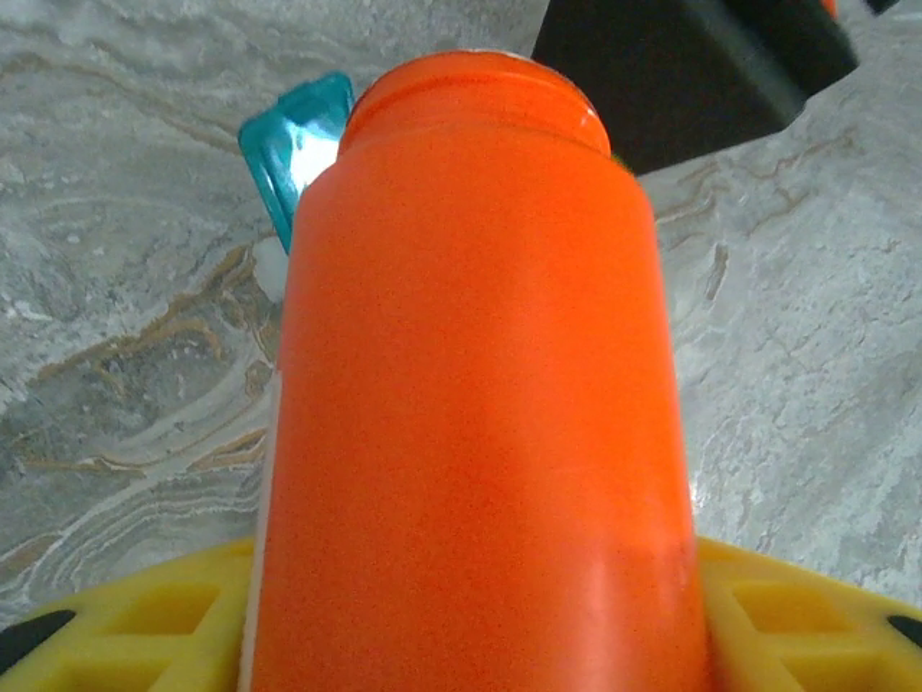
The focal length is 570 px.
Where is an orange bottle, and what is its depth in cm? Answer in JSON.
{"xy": [476, 405], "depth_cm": 5.7}
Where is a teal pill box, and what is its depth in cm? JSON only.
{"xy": [296, 144], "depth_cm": 11.3}
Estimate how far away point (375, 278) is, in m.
0.062
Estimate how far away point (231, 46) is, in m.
0.175
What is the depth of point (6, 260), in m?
0.143
